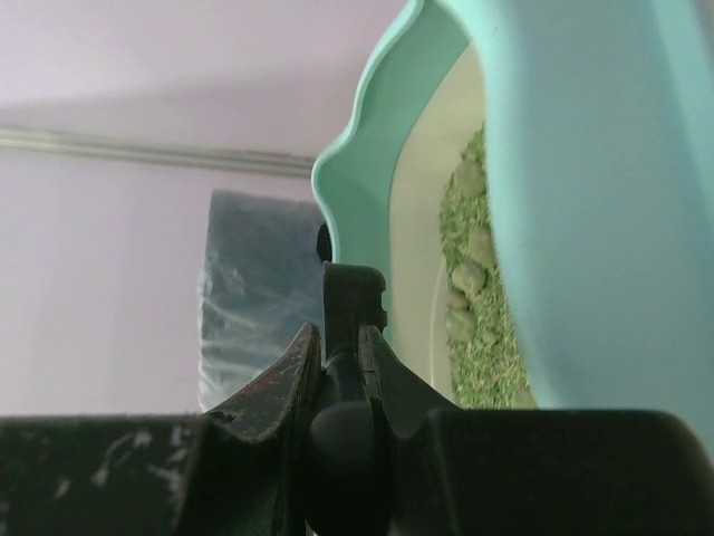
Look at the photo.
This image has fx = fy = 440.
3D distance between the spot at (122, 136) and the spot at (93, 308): 344 millimetres.
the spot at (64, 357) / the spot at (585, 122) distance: 885 millimetres.
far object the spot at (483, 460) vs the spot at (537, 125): The spot at (537, 125).
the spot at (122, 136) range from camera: 864 millimetres.
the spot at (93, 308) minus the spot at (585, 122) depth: 647 millimetres.
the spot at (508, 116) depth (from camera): 157 millimetres.
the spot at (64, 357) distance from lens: 769 millimetres.
